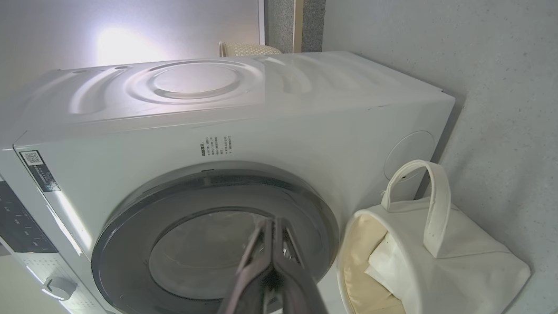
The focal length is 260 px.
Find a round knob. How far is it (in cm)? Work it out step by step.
Pixel: (58, 286)
Opposite edges: (46, 281), (72, 294)
Apparent span = √((72 - 46)² + (294 - 281)²) = 29 px
Real span ≈ 5.7 cm
Depth = focal length · real span / apparent span = 260 · 5.7 / 29 = 51.1 cm
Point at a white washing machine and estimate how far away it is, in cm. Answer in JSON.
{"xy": [122, 173], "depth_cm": 39.0}
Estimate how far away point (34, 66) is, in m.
0.979
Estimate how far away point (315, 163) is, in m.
0.465
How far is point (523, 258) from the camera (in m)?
0.404
